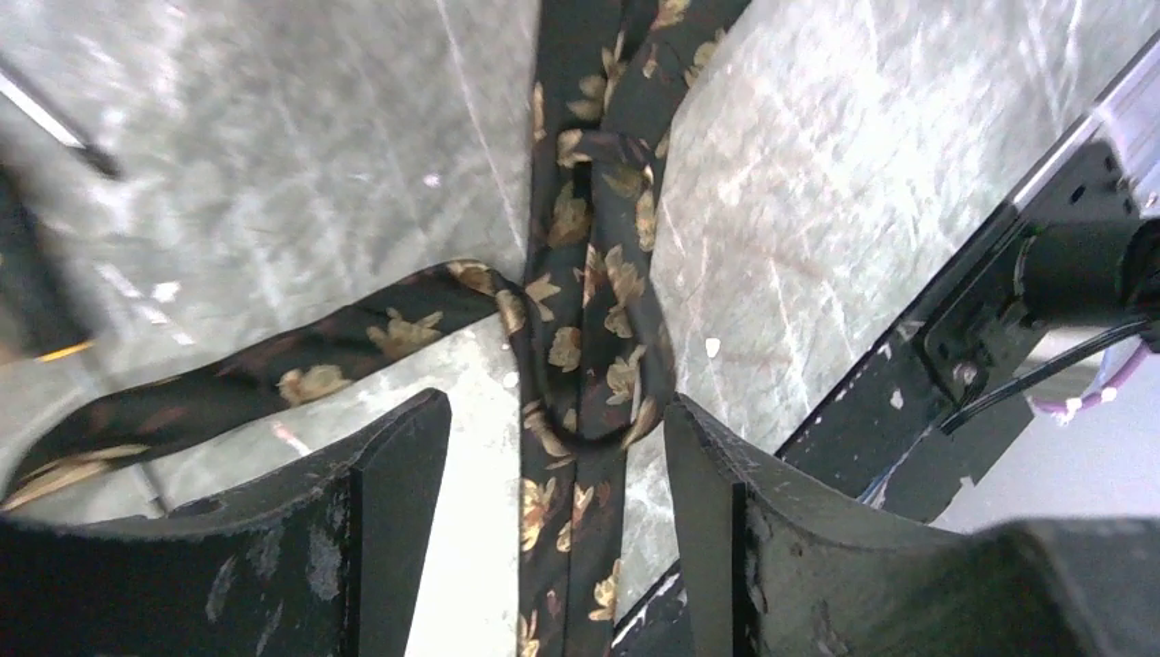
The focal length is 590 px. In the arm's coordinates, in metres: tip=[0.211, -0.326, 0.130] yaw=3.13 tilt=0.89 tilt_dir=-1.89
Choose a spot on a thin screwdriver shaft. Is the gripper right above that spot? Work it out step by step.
Thin screwdriver shaft: pixel (41, 117)
Going straight down, the gripper lands at: (469, 355)
Error right in the picture: about -0.153 m
Error up in the picture: about 0.088 m
Picture right, in the arm's axes = (cos(yaw), sin(yaw)) = (cos(3.13), sin(3.13)) = (-1.000, 0.012)
Picture up, in the arm's axes = (-sin(yaw), cos(yaw)) = (-0.012, -1.000)
Move = error right * picture right + error up * picture up = -0.153 * (-1.000, 0.012) + 0.088 * (-0.012, -1.000) = (0.152, -0.090) m
Goal = tip + move = (0.211, -0.326) + (0.152, -0.090) = (0.363, -0.416) m
Length of the move = sqrt(0.152^2 + (-0.090)^2) = 0.177 m
Lined up (within 0.02 m)? 0.177 >= 0.02, so no
